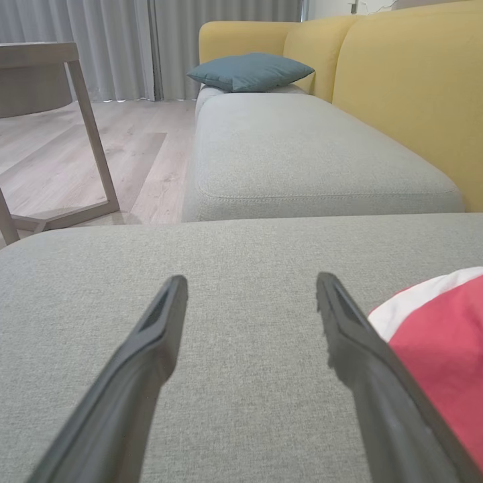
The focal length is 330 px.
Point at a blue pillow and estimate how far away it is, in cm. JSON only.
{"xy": [251, 72], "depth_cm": 153.1}
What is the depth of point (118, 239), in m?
0.405
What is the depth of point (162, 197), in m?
1.389
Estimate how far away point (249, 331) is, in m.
0.263
